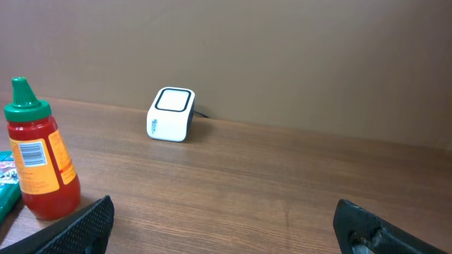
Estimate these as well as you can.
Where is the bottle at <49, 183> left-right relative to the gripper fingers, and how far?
8.3 inches left
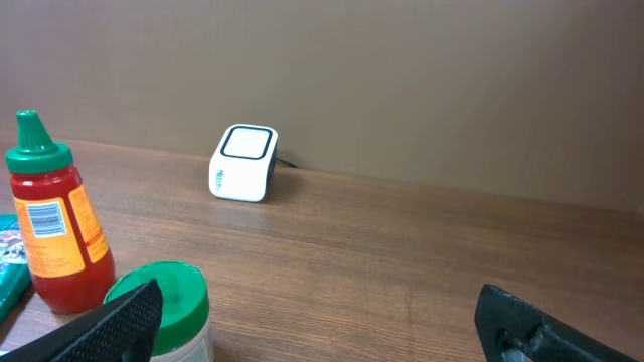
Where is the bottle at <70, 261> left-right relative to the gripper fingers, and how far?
8.3 inches left
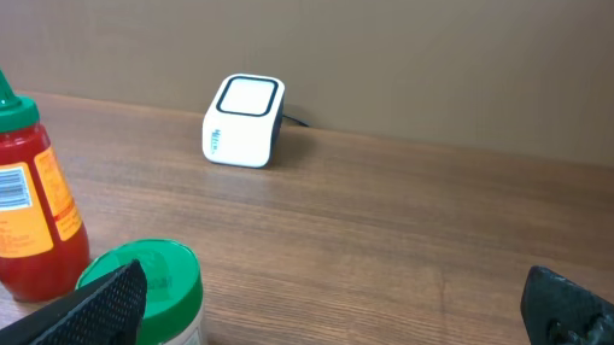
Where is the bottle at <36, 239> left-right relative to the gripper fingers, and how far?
8.3 inches left
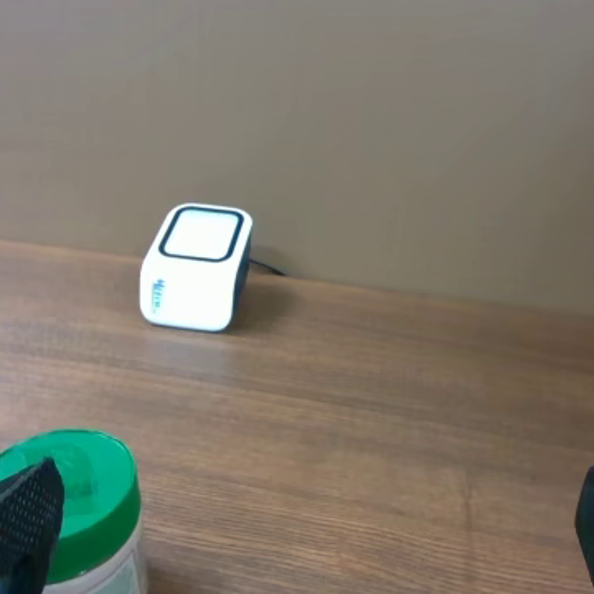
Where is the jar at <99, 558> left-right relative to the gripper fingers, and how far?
3.3 inches left
